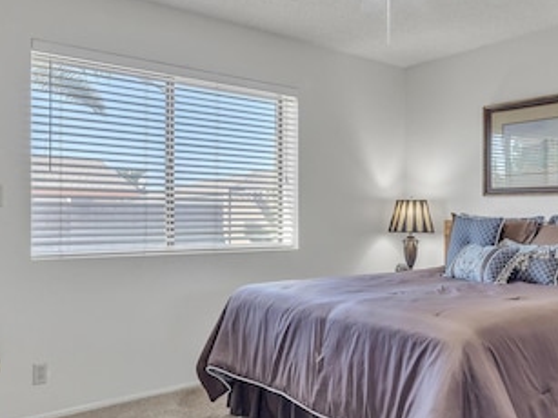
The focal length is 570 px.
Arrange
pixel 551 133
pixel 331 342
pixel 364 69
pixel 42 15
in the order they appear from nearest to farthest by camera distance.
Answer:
pixel 331 342 < pixel 42 15 < pixel 551 133 < pixel 364 69

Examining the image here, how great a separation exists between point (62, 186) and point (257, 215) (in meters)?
1.41

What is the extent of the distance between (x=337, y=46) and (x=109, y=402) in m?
3.08

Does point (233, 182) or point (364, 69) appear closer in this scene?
point (233, 182)

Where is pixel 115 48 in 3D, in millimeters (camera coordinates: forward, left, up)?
(3570, 994, 982)

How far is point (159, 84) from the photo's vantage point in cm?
378

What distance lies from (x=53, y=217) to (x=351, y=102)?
2551 mm

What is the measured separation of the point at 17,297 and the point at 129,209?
0.83 meters

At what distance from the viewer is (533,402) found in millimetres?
2131

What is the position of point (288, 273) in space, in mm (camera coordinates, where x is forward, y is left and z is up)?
(4397, -77, -498)

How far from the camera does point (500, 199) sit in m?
4.36

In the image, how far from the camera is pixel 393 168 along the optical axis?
5.08 meters

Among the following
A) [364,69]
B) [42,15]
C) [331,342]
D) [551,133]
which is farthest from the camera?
[364,69]

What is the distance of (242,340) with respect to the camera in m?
3.02

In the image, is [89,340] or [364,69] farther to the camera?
[364,69]

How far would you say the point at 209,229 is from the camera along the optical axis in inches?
159

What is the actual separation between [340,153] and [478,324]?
2.72 m

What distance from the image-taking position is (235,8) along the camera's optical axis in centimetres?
377

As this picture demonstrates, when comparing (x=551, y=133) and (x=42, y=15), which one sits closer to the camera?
(x=42, y=15)

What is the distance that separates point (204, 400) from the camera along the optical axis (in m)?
3.55

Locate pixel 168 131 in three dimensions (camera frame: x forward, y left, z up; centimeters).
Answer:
(382, 72, 51)

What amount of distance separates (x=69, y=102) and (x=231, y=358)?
177 centimetres

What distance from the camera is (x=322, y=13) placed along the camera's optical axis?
3.83 metres
